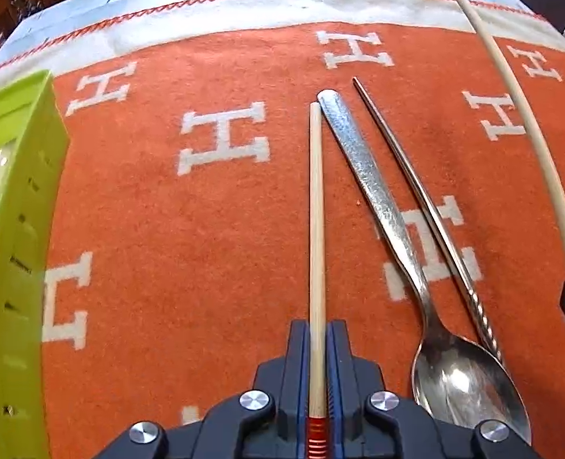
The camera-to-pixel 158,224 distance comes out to 15.5 cm.
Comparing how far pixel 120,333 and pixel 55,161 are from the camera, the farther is pixel 55,161.
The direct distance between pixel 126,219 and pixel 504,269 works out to 17.8 cm.
